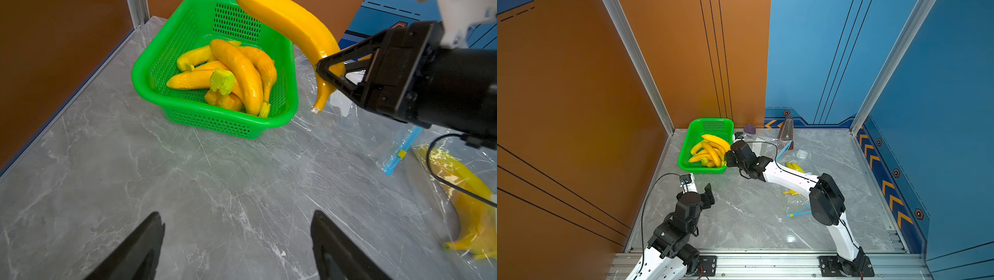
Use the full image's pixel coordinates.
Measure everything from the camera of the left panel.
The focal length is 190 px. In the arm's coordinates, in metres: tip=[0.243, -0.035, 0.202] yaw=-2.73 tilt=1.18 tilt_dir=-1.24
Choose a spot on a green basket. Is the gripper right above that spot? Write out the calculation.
Green basket: pixel (213, 124)
Where the gripper would land: (210, 259)
Error right in the image ≈ -0.014 m
Error up in the image ≈ 0.173 m
Image right, in the arm's axes = (cos(yaw), sin(yaw)) = (cos(-2.73), sin(-2.73)) = (-0.916, -0.400)
Image up, in the arm's axes = (-sin(yaw), cos(yaw)) = (0.400, -0.916)
Move = error right × image right + error up × image up = -0.014 × (-0.916, -0.400) + 0.173 × (0.400, -0.916) = (0.082, -0.153) m
New position = tip + move = (0.243, -0.035) + (0.082, -0.153) = (0.325, -0.188) m
Length of the move = √(0.082² + (-0.153)²) = 0.174 m
Lined up (within 0.02 m)? 0.174 ≥ 0.02, so no
